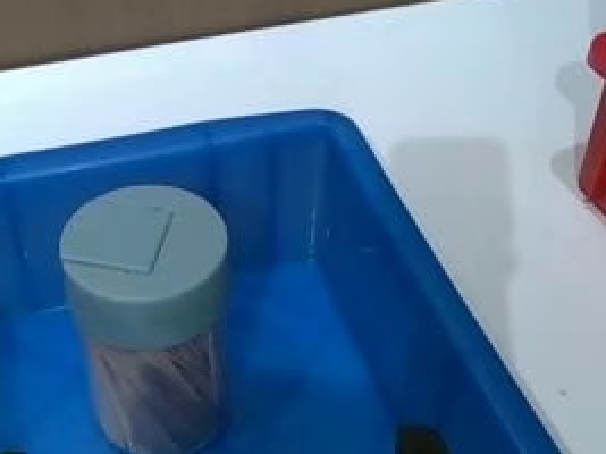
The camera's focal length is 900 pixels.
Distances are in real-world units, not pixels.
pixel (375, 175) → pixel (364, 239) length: 22 millimetres
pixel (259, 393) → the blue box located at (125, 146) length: 98 millimetres
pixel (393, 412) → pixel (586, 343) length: 88 millimetres
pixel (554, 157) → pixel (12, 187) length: 257 millimetres
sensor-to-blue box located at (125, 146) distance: 308 millimetres
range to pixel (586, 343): 351 millimetres
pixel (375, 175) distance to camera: 306 millimetres
